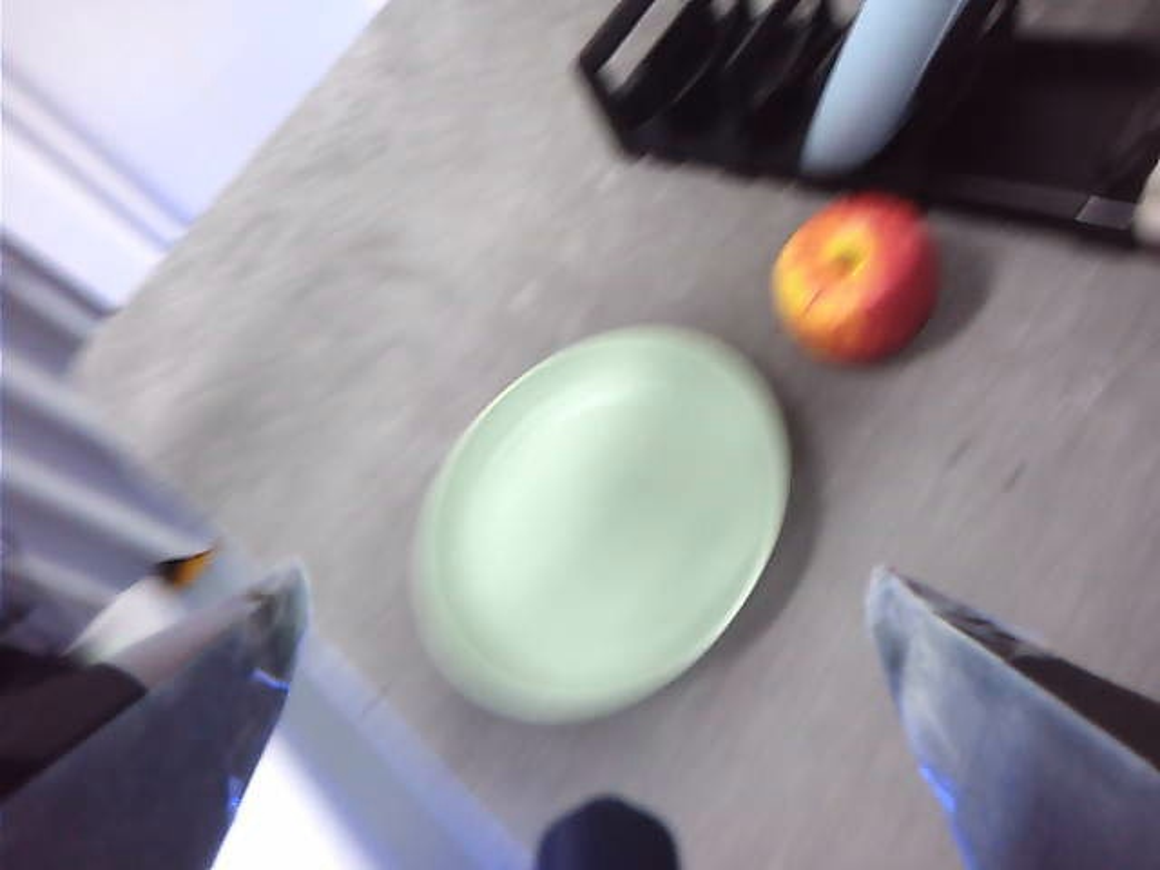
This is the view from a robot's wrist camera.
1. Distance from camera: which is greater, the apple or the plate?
The plate
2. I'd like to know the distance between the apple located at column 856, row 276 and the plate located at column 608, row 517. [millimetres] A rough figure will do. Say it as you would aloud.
One hundred seventy-two millimetres
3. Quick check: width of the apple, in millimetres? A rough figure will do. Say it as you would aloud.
Seventy-three millimetres
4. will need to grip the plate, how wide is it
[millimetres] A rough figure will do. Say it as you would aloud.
Two hundred thirty millimetres
